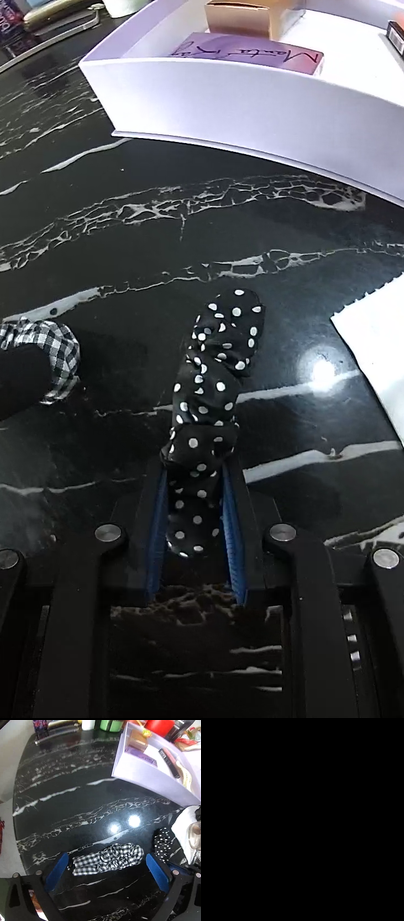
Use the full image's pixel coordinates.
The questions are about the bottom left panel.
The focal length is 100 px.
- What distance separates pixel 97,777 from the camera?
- 155mm
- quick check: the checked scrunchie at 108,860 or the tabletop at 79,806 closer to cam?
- the checked scrunchie
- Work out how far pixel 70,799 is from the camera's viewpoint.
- 140mm
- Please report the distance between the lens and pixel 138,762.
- 112mm
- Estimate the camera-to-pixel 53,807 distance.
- 134mm
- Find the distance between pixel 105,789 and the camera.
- 152mm
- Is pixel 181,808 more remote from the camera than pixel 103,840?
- yes
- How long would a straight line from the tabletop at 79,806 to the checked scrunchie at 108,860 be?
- 86mm
